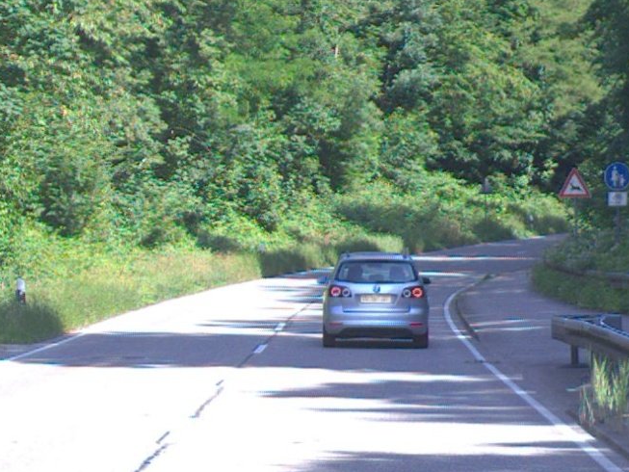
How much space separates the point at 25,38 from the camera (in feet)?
205

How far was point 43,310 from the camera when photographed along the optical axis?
187 ft

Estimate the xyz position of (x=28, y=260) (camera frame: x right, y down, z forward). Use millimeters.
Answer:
(-6013, 507, 69575)

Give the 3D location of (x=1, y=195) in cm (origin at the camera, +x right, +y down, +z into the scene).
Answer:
(-612, -79, 6464)

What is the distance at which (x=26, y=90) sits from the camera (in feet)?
204

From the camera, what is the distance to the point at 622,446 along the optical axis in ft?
86.3

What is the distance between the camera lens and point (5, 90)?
6215 centimetres

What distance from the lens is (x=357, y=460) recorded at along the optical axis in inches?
970

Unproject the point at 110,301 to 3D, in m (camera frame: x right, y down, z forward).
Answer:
(-3.97, 1.27, 64.18)

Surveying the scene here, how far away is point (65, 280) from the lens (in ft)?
214

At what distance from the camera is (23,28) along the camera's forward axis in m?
62.8

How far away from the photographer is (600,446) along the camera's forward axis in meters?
26.3
